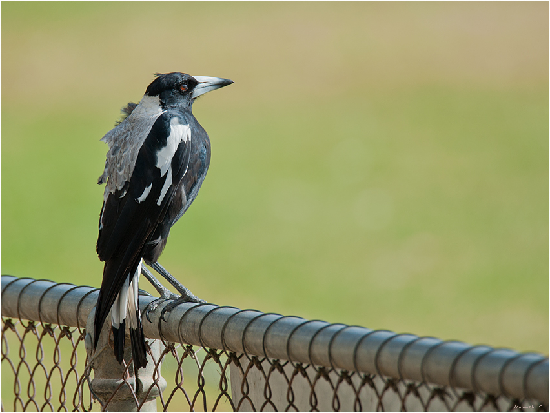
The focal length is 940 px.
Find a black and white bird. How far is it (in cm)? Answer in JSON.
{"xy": [148, 199], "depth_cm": 112.3}
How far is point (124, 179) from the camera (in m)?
1.14
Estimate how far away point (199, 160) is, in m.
1.21
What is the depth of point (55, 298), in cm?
98.3
